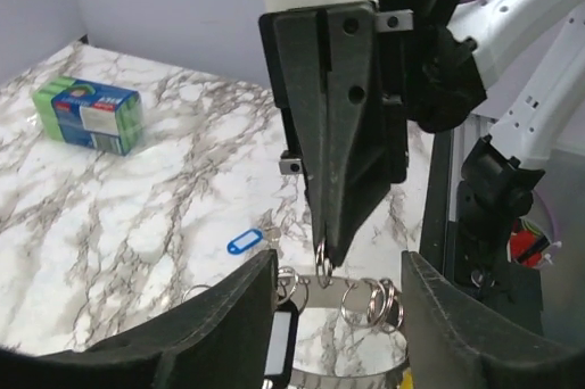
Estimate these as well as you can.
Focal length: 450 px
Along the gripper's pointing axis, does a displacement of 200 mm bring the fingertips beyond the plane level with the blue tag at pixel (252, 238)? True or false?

False.

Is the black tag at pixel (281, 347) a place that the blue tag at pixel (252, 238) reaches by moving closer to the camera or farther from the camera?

Closer.

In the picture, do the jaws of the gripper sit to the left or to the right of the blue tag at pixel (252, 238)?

Right.

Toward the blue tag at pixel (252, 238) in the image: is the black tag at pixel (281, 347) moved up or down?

Up.

